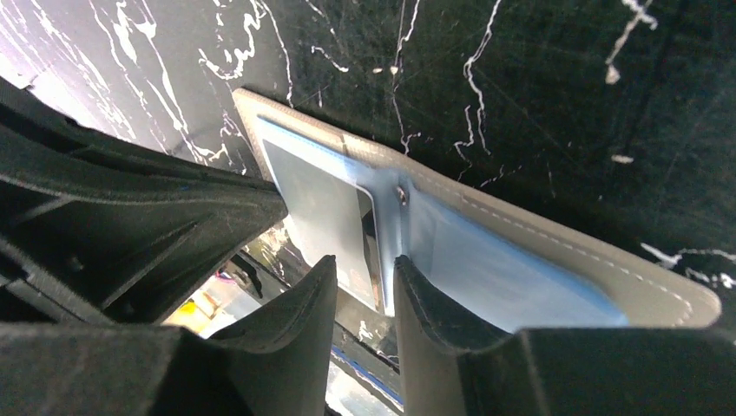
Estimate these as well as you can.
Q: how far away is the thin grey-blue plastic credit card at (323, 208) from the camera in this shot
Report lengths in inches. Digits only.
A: 6.4
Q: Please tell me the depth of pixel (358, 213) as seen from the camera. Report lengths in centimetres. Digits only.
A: 14.5
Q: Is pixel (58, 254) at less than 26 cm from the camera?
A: Yep
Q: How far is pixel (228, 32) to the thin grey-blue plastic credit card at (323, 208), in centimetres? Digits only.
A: 7.5
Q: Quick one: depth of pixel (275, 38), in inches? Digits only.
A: 4.5
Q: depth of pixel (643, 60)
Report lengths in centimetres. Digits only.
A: 6.1
